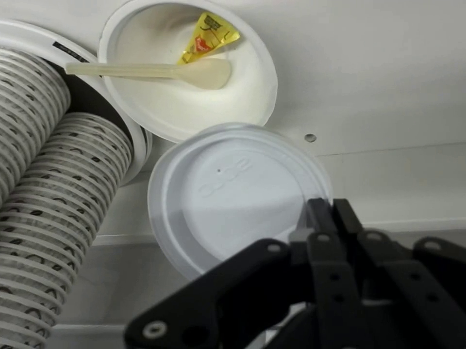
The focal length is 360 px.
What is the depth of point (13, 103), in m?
0.31
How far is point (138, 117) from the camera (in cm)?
34.7
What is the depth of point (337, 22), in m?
0.31
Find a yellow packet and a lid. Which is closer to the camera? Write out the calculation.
Yellow packet: at (215, 33), depth ≈ 31.2 cm
Lid: at (235, 180), depth ≈ 19.4 cm
Compare the depths: 19.4 < 31.2
Closer: lid
